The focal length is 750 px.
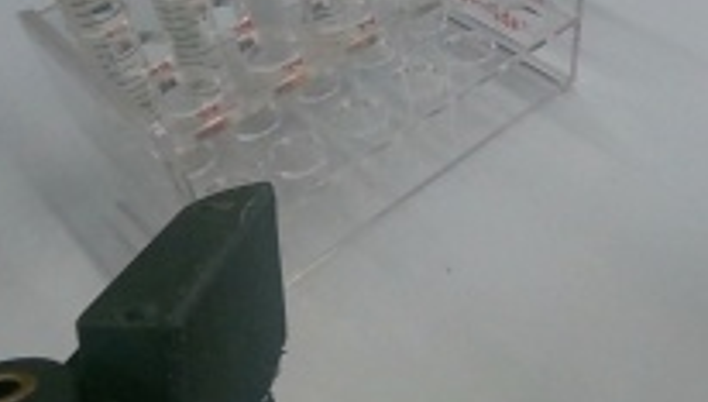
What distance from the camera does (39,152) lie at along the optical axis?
0.297 m

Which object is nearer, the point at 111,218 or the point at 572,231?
the point at 572,231

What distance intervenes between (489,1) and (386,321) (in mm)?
130

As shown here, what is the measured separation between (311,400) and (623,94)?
16.2 cm

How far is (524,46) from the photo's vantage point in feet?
0.819

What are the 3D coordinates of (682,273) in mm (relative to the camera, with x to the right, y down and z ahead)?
(100, 22, 215)

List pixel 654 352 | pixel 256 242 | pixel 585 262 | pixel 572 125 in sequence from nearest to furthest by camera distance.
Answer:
pixel 256 242 < pixel 654 352 < pixel 585 262 < pixel 572 125

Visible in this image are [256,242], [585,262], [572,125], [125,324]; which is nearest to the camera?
[125,324]

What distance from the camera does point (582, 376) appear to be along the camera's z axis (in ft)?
0.648

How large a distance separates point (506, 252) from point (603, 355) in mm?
46

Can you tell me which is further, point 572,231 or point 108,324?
point 572,231

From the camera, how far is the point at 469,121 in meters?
0.273

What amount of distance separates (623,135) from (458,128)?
0.059m

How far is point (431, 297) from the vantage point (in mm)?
224

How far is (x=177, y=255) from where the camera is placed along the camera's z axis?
3.39 inches

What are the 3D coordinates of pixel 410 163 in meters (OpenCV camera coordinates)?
(0.021, -0.013, 0.261)

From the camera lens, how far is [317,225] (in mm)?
248

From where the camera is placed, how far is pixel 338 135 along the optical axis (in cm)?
22.3

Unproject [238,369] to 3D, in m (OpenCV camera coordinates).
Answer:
(-0.013, 0.019, 0.088)

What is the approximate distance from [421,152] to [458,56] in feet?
0.123

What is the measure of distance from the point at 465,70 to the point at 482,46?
16mm

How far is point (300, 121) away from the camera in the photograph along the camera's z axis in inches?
8.24

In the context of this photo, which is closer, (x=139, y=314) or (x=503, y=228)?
(x=139, y=314)
